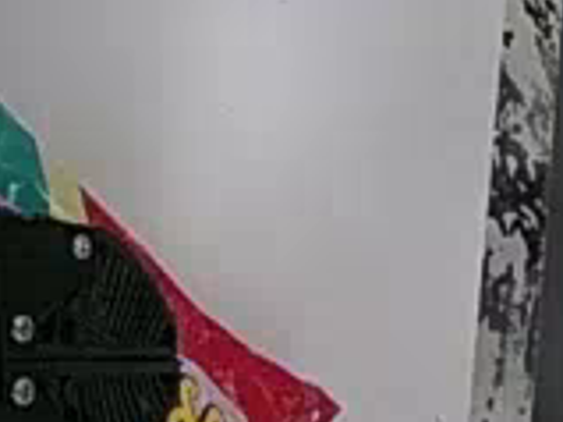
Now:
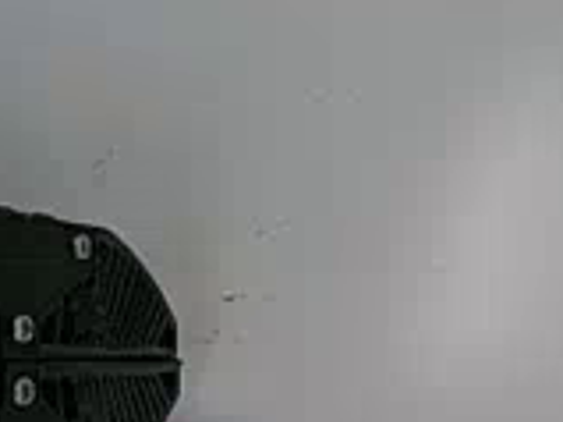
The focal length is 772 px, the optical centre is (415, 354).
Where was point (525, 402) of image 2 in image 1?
[155, 51]
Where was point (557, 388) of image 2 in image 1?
[189, 41]
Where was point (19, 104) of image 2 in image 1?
out of view
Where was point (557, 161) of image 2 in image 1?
out of view
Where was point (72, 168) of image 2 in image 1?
out of view
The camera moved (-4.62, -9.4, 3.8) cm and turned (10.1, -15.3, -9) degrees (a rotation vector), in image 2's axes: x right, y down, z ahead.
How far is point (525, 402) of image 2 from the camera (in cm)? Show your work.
Match in image 1: (155, 51)
Lens distortion: small
Corrected for the turn = (155, 51) rotated by (-10.1, 15.3, 9) degrees = (412, 191)
Parallax in y = 191 - 402 = -211 px
Pixels from centre = 191 - 354 = -163 px
Depth = (focal length * move down - pixels from centre * move ahead) / parallax = (772 * (-9.4) - (-163) * 3.8) / (-211) = (-7256.8 - (-619.4)) / (-211) = -6637.4 / (-211) = 31.5 cm
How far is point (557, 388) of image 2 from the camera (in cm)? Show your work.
Match in image 1: (189, 41)
Lens distortion: small
Corrected for the turn = (189, 41) rotated by (-10.1, 15.3, 9) degrees = (444, 185)
Parallax in y = 185 - 388 = -203 px
Pixels from centre = 185 - 354 = -169 px
Depth = (focal length * move down - pixels from centre * move ahead) / parallax = (772 * (-9.4) - (-169) * 3.8) / (-203) = (-7256.8 - (-642.2)) / (-203) = -6614.6 / (-203) = 32.6 cm
